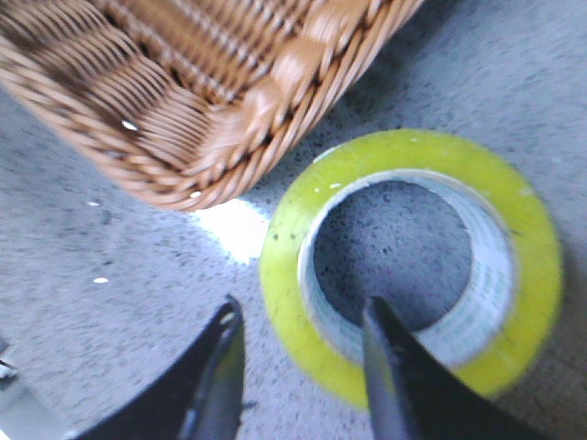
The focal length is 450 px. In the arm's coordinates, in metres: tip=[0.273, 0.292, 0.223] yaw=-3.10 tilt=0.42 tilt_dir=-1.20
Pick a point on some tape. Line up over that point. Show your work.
Tape: pixel (490, 338)
Going straight down, the gripper lands at: (325, 285)
Error right in the picture ≈ 0.064 m
Error up in the picture ≈ -0.018 m
Picture right, in the arm's axes = (cos(yaw), sin(yaw)) = (cos(-3.10), sin(-3.10)) = (-0.999, -0.042)
Picture up, in the arm's axes = (-sin(yaw), cos(yaw)) = (0.042, -0.999)
Move = error right × picture right + error up × picture up = 0.064 × (-0.999, -0.042) + (-0.018) × (0.042, -0.999) = (-0.065, 0.015) m
Goal = tip + move = (0.273, 0.292) + (-0.065, 0.015) = (0.208, 0.307) m
Length of the move = √((-0.065)² + 0.015²) = 0.067 m
Lined up already (within 0.02 m)? 0.067 ≥ 0.02, so no
